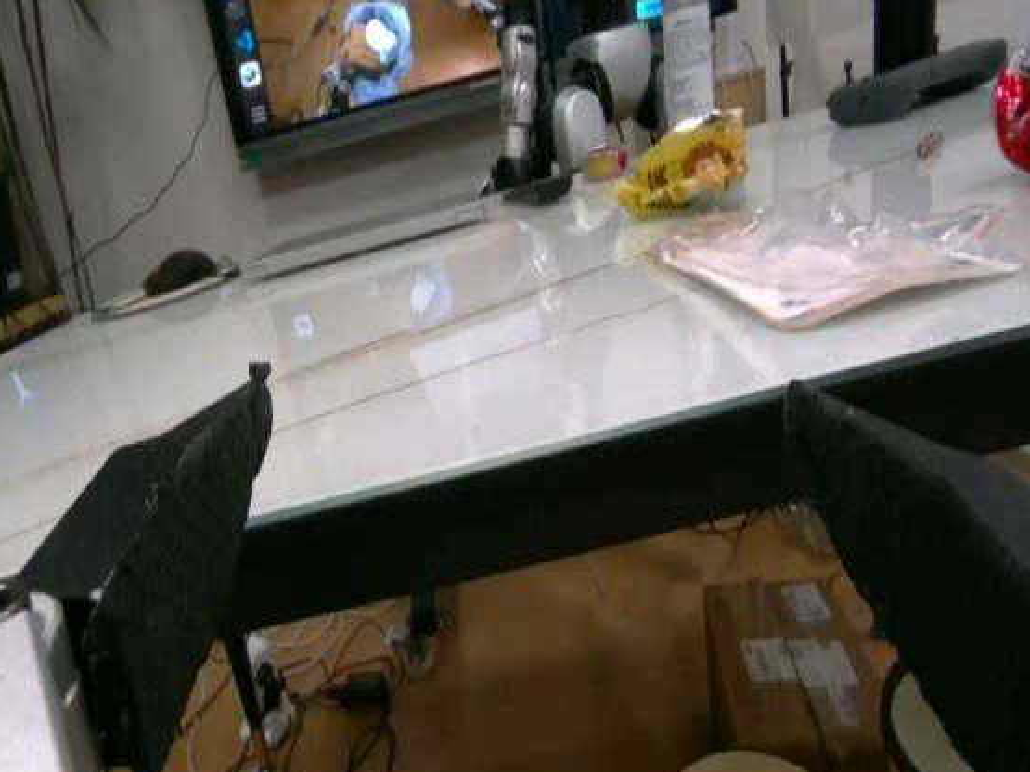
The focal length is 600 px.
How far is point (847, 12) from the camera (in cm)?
174.5
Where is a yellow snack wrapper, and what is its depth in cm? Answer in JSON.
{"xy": [698, 160], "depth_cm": 50.4}
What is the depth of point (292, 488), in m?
0.255
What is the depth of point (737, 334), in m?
0.278
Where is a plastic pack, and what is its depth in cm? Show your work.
Pixel: (800, 262)
Opposite edges: (703, 281), (992, 221)
Span in the image = √((992 − 703)² + (281 − 221)²) = 295 px
Physical span ≈ 15.7 cm
Distance from the camera = focal length × physical span ÷ span in the image = 600 × 15.7 ÷ 295 = 31.9 cm
